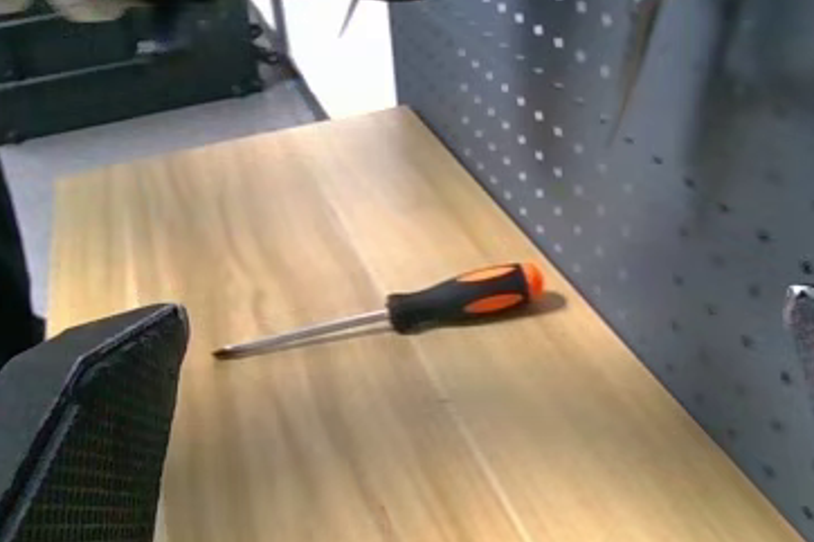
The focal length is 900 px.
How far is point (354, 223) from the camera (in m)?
0.59
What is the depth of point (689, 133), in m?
0.35
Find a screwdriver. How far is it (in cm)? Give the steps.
Location: (498, 288)
Opposite edges: (227, 357), (543, 278)
Size in pixels = √((543 − 227)² + (357 − 278)²) = 326 px
Real size ≈ 17.5 cm
Distance from the camera = focal length × real size / size in pixels = 900 × 17.5 / 326 = 48.3 cm
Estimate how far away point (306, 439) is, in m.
0.41
